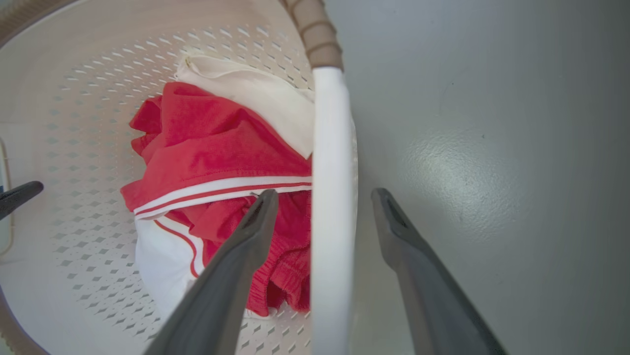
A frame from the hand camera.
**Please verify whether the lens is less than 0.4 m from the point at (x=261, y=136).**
yes

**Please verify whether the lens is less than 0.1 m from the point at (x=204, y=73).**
no

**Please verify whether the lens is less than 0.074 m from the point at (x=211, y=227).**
no

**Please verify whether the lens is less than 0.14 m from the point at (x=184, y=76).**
no

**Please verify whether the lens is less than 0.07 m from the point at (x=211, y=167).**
no

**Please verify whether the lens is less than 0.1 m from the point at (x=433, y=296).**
yes

